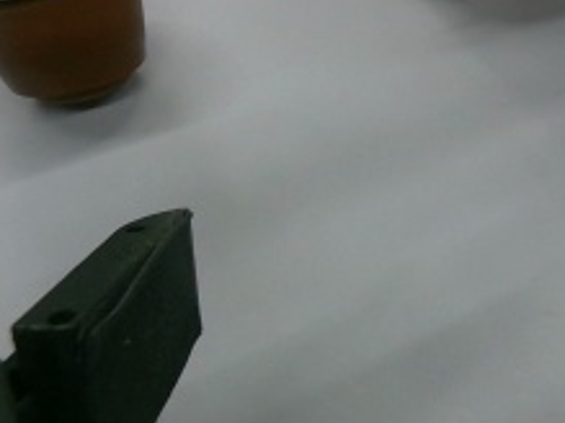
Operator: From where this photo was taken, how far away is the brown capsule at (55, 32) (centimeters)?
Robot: Approximately 14.6 centimeters.
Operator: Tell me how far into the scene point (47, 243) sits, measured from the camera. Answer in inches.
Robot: 5.9 inches from the camera.
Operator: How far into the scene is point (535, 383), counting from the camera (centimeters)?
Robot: Point (535, 383) sits about 12.4 centimeters away.
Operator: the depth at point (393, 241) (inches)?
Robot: 5.7 inches from the camera.
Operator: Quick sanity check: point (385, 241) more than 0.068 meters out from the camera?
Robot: Yes
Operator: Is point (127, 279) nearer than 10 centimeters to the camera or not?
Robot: Yes
